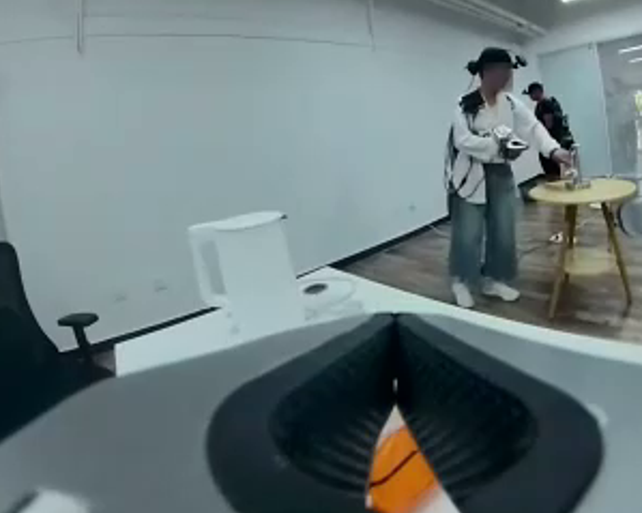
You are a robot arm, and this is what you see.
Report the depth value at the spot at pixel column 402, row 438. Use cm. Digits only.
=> 32.0
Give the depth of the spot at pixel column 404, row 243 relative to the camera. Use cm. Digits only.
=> 311.0
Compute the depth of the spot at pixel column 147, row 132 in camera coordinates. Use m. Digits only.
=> 1.930
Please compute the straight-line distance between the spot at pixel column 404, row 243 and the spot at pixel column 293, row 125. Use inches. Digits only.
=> 60.8
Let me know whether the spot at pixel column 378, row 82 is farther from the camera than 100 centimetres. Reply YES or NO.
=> YES
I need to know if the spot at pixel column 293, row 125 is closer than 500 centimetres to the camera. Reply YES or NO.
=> YES
